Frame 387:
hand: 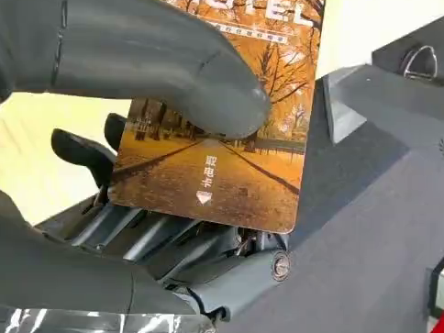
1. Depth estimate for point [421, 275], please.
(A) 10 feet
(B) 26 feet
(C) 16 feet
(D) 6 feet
(A) 10 feet
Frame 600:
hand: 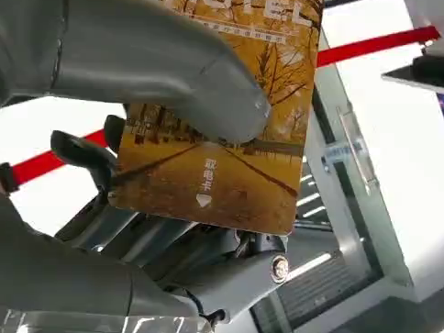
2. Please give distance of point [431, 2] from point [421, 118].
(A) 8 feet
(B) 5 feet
(A) 8 feet
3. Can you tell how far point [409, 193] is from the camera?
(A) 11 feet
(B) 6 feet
(A) 11 feet
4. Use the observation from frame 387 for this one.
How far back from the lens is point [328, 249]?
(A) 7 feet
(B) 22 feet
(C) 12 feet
(A) 7 feet
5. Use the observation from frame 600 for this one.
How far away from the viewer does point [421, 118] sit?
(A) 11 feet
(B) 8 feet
(A) 11 feet
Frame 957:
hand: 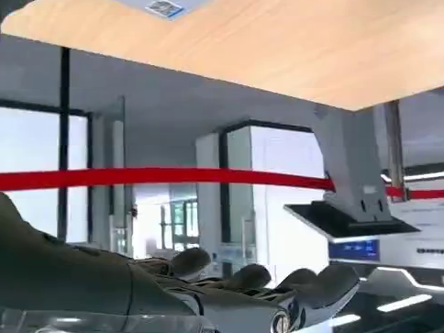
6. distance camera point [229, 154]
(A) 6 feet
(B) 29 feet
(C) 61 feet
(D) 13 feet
(D) 13 feet
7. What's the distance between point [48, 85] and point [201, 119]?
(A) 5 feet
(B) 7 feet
(A) 5 feet
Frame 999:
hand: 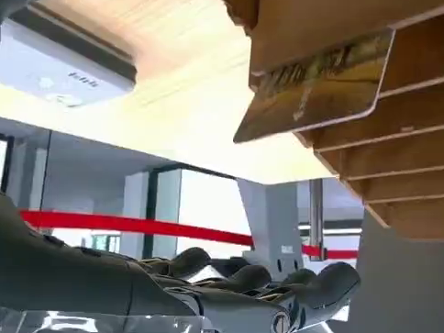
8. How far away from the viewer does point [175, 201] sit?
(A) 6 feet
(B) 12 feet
(B) 12 feet
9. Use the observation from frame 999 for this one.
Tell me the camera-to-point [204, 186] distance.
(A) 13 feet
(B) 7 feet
(A) 13 feet
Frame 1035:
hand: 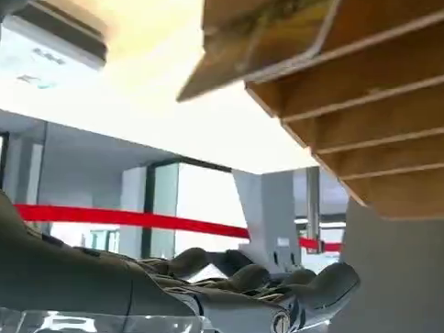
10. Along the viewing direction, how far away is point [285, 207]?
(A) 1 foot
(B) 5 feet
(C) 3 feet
(B) 5 feet
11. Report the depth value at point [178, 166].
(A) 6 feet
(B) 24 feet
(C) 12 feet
(C) 12 feet
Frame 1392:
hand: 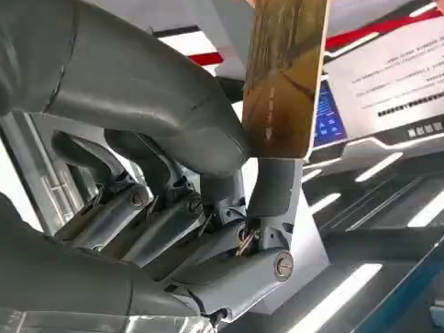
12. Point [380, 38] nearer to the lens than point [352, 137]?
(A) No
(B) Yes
(B) Yes
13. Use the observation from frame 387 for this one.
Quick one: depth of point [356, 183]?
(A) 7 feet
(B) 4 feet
(A) 7 feet
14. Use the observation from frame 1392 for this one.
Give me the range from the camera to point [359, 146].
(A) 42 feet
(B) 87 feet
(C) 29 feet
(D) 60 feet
(C) 29 feet
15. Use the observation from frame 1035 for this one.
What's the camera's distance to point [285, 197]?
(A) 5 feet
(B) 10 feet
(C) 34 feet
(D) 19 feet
(A) 5 feet
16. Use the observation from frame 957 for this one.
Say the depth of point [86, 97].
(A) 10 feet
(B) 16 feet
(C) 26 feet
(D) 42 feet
(A) 10 feet
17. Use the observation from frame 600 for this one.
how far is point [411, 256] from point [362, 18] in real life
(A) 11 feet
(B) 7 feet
(B) 7 feet
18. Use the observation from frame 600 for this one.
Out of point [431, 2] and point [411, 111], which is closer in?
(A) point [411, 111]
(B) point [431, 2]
(B) point [431, 2]
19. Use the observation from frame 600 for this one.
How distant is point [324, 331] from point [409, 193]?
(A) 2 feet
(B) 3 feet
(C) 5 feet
(C) 5 feet
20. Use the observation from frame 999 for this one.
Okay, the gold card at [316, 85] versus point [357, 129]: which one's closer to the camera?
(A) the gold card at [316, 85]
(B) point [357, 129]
(A) the gold card at [316, 85]
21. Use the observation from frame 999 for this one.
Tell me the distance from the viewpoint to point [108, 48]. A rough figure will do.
1 foot
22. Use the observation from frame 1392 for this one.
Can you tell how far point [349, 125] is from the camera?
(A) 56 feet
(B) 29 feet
(B) 29 feet
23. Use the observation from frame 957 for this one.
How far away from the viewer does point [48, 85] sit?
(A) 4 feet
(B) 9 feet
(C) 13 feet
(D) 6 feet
(B) 9 feet
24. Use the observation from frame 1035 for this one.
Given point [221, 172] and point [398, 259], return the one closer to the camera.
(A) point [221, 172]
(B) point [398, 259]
(B) point [398, 259]
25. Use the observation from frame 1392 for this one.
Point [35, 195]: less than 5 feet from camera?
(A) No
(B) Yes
(A) No
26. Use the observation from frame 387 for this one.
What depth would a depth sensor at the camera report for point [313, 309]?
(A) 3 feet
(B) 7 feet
(B) 7 feet
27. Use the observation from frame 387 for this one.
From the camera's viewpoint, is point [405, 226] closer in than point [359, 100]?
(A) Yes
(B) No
(B) No
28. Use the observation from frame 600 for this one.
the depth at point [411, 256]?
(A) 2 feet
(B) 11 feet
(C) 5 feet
(B) 11 feet
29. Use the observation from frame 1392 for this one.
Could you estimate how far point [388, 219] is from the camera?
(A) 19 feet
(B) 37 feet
(A) 19 feet
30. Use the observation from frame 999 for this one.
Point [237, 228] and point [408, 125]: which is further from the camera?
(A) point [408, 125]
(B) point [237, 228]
(B) point [237, 228]
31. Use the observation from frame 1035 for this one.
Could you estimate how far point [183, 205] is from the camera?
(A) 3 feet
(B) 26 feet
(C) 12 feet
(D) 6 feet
(C) 12 feet
